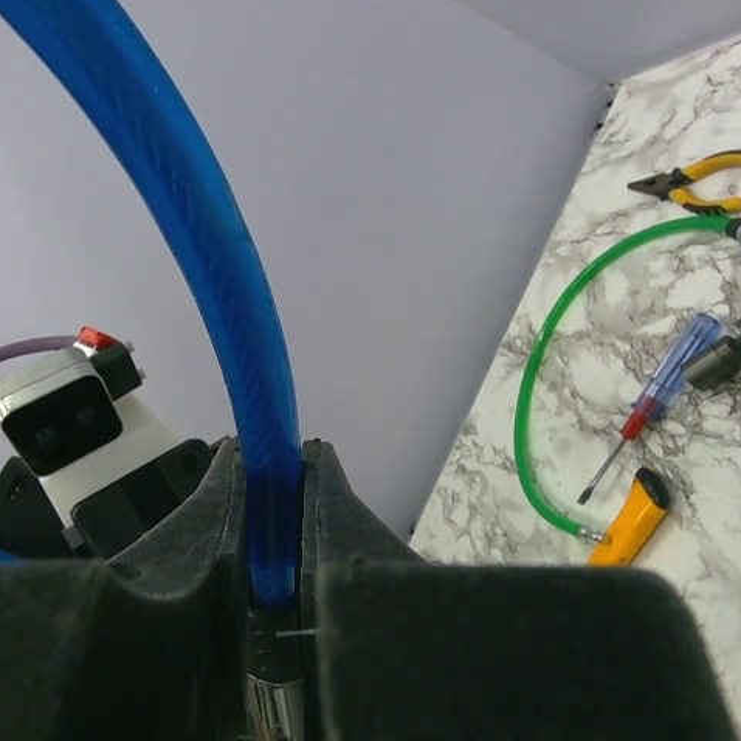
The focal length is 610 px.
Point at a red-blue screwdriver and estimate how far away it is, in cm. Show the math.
Pixel: (665, 385)
Edge pixels: (584, 503), (712, 316)
Size in pixels = sqrt((712 - 584)^2 + (503 - 316)^2) = 227 px
True size ≈ 19.7 cm
Depth = focal length * true size / size in pixels = 610 * 19.7 / 227 = 52.9 cm
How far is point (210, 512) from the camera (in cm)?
9.8
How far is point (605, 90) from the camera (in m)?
0.800
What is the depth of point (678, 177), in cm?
58.0
